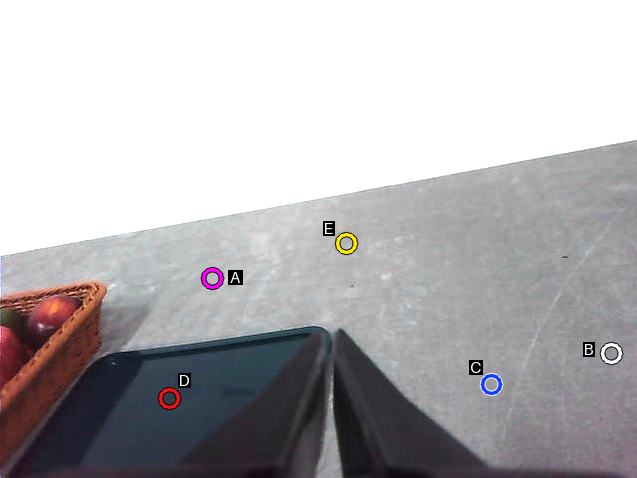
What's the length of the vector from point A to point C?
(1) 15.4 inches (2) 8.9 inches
1

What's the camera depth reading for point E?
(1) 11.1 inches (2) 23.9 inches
2

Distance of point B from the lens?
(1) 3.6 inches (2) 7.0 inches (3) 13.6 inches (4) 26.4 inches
3

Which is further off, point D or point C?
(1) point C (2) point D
2

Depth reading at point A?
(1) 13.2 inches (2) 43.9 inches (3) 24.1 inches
3

